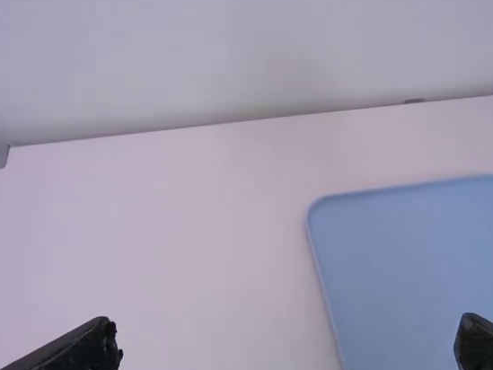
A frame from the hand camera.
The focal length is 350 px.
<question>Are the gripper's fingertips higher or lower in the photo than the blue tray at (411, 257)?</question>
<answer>lower</answer>
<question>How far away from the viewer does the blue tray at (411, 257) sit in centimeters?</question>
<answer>38</answer>
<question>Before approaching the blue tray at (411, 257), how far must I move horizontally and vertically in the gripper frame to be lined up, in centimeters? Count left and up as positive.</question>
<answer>-14, -14</answer>
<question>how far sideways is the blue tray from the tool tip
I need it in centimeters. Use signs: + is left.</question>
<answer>-14</answer>
